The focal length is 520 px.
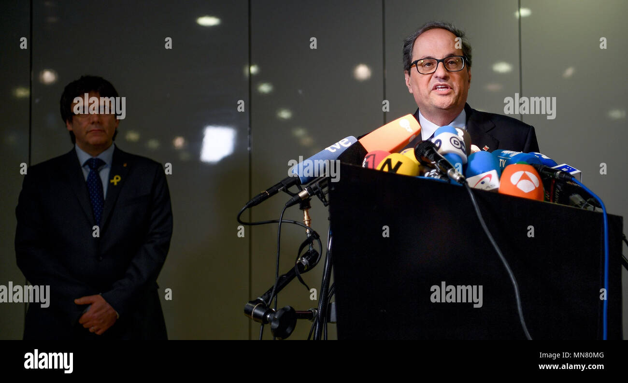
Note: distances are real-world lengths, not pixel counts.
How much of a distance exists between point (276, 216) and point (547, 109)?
1978 mm

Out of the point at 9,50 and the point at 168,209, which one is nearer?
the point at 168,209

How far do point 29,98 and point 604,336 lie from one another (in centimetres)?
372

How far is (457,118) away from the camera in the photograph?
6.40ft

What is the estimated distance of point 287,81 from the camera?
11.8ft

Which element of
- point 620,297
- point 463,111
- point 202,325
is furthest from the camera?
point 202,325

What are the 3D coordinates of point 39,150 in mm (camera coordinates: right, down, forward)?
(-1881, -281, 3535)

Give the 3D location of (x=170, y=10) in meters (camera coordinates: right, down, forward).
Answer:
(-1.00, -1.26, 3.60)

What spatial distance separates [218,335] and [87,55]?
2.13 metres

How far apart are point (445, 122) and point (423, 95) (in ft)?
0.51

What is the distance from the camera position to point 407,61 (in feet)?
6.44

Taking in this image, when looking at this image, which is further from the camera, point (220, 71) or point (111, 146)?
point (220, 71)

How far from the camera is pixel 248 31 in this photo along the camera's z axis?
3.62 m

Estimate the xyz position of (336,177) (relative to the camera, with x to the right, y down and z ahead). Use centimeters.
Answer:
(4, -3, 93)

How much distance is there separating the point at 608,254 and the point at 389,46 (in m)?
2.84

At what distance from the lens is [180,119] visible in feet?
11.7

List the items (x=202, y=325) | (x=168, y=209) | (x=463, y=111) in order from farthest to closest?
(x=202, y=325) → (x=168, y=209) → (x=463, y=111)

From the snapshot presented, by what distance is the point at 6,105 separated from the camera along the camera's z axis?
140 inches

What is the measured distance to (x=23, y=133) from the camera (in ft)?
11.6

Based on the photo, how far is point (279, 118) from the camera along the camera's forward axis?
11.8ft

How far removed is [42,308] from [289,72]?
213 centimetres

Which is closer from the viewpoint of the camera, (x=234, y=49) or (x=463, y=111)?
(x=463, y=111)

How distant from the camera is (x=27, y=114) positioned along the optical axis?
3.55 m
